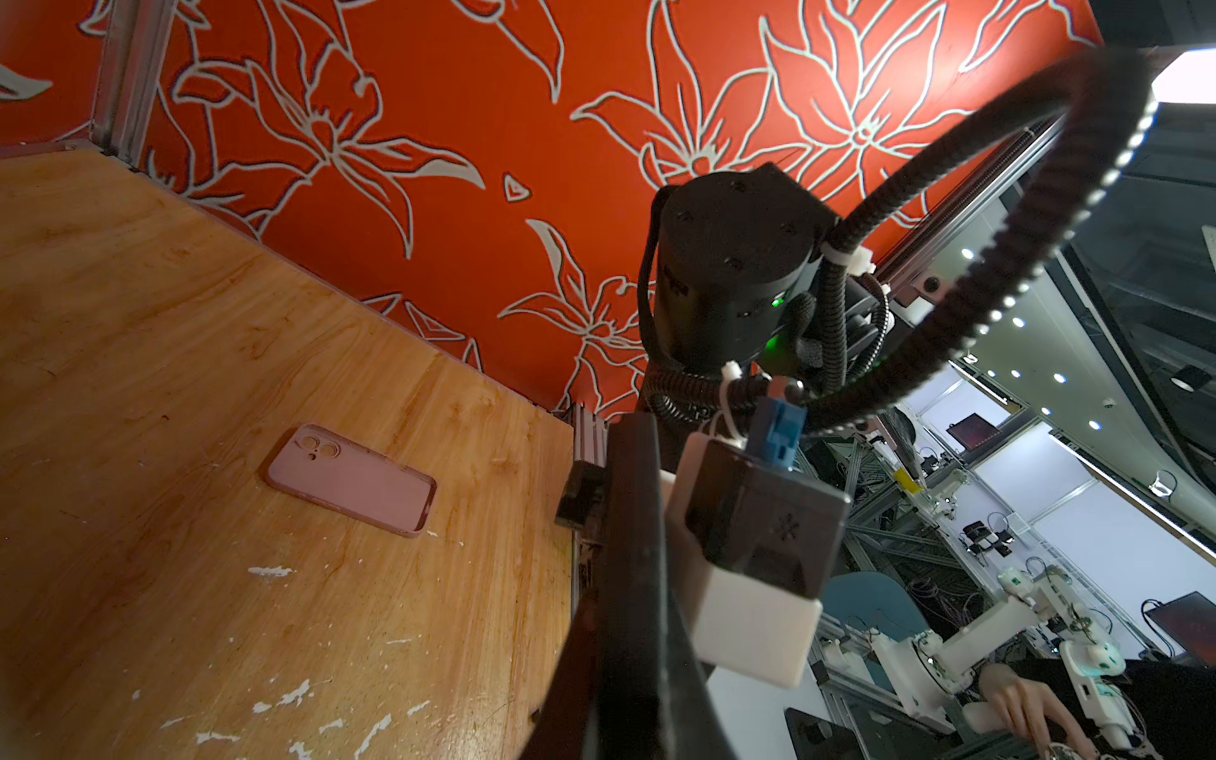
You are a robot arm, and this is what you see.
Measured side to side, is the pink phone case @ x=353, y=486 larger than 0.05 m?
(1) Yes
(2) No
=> (1)
